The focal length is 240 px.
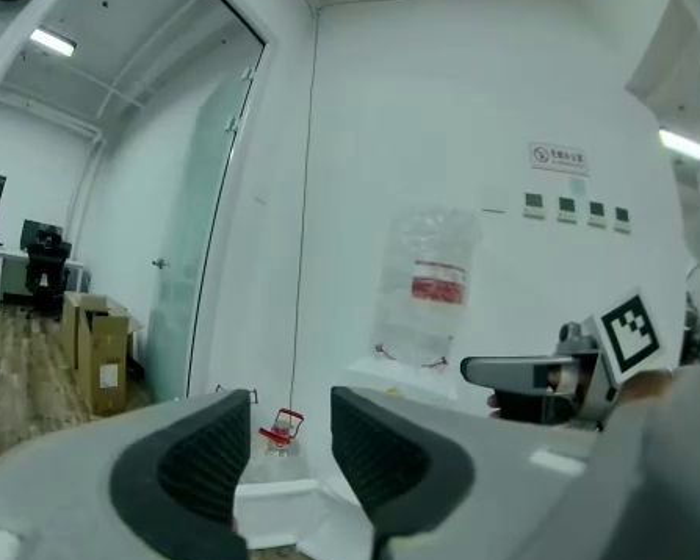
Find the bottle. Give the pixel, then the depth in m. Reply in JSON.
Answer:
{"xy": [431, 296], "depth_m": 0.629}

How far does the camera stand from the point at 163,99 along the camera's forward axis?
1797 millimetres

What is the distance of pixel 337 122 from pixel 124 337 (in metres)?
1.717

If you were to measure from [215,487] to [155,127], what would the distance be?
10.357ft

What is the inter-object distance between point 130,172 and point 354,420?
3193mm

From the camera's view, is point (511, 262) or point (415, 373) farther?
point (511, 262)

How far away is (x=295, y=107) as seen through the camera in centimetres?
113.6

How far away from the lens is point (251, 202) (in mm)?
1007

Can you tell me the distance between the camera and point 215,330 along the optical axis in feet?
2.959

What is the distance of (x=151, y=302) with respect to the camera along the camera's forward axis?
1.364 m

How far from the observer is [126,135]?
2.035 meters

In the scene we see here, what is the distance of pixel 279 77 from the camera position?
40.23 inches

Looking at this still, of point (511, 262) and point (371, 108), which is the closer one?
point (511, 262)

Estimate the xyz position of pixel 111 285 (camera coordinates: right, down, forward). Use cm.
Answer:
(-239.8, 7.0, 165.8)

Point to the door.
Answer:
(284,506)

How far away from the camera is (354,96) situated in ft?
3.396

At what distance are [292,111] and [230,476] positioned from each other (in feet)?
4.963

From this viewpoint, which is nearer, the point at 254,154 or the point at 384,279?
the point at 384,279

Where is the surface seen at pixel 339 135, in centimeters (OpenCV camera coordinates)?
(-2.9, -69.5, 103.5)
